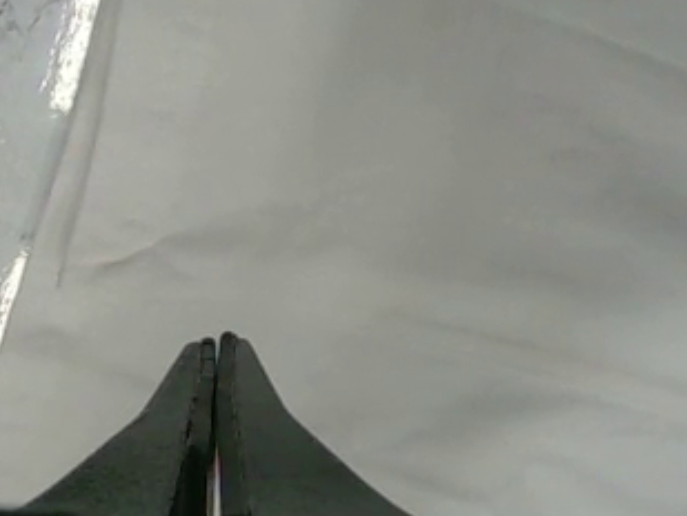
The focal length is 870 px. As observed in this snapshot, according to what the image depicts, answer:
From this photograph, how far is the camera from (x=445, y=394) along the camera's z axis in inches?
10.65

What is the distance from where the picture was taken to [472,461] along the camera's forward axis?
288 millimetres

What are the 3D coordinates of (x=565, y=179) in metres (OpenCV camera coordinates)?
(0.054, -0.020, 0.225)

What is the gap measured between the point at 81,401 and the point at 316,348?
0.081m

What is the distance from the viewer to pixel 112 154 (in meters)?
0.221

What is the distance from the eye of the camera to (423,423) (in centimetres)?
27.8

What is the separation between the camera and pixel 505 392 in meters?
0.269

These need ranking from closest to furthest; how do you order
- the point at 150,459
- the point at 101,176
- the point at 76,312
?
the point at 150,459 → the point at 101,176 → the point at 76,312

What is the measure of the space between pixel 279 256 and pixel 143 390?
70mm

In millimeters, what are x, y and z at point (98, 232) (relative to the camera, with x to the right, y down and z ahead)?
(-68, -7, 236)

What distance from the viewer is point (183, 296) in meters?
0.249

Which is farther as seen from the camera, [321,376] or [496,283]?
[321,376]

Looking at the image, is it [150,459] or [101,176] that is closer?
[150,459]

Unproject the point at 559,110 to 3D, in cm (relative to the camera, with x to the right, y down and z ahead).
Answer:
(5.0, -3.5, 21.4)

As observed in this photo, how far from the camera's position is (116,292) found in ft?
0.815

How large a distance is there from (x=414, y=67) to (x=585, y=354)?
10.3 cm

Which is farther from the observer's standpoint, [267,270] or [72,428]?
[72,428]

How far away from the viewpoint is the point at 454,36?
203mm

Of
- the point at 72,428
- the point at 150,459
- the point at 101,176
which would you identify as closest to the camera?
the point at 150,459

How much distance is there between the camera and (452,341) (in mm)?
258

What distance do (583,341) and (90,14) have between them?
0.161 meters

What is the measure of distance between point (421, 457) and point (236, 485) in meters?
0.209

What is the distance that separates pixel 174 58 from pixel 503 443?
15.9 cm
